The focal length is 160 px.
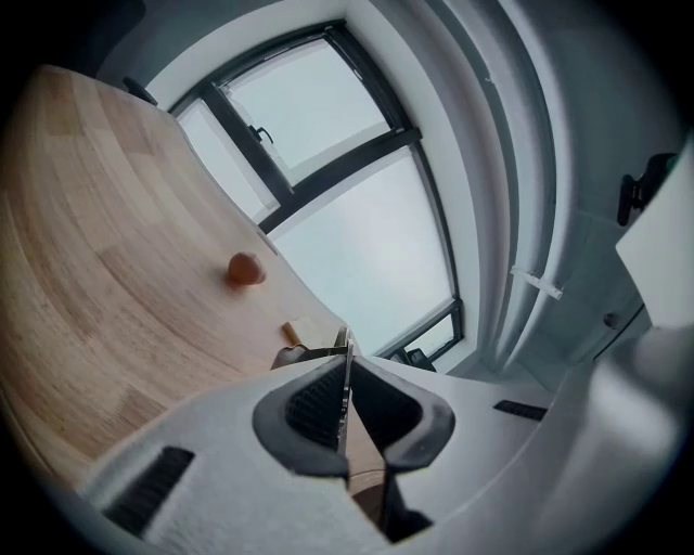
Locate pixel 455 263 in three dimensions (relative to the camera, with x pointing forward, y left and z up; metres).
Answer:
(1.351, -1.008, 0.114)

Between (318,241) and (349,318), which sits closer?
(318,241)

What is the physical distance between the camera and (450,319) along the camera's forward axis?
1.805 m

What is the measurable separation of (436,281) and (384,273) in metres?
0.612

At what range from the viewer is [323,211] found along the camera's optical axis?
3.105 ft

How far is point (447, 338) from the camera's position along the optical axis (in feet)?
6.689

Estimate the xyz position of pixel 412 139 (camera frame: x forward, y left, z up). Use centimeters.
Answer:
(77.5, -39.4, 82.7)

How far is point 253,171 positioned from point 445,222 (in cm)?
134.8

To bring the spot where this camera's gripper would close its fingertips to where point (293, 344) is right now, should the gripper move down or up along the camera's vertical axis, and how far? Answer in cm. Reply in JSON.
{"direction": "down", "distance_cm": 10.5}

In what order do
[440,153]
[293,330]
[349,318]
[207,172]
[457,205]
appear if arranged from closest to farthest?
[293,330], [207,172], [440,153], [457,205], [349,318]

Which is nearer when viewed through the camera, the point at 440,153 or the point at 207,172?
the point at 207,172

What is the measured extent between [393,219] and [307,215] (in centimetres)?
57.9

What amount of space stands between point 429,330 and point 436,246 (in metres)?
1.047

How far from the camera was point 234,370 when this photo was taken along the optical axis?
18.2cm

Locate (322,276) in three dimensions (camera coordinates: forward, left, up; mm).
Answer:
(1139, 173, -5)

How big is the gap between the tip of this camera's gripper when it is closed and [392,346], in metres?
1.786

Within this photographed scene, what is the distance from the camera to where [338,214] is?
974mm

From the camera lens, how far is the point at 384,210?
1037 millimetres

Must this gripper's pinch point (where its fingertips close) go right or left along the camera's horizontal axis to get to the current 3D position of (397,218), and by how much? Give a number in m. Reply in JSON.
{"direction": "right", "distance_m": 0.344}

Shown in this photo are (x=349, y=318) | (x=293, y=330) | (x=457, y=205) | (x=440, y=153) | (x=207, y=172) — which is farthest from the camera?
(x=349, y=318)

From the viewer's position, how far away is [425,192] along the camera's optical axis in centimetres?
104.4

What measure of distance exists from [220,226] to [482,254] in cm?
147.3

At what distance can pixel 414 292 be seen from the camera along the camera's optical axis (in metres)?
1.451

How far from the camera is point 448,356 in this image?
201.4 cm

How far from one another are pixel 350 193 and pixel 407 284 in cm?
88.8

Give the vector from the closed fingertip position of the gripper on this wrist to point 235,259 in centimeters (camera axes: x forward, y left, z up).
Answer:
(16.7, 22.1, 8.5)
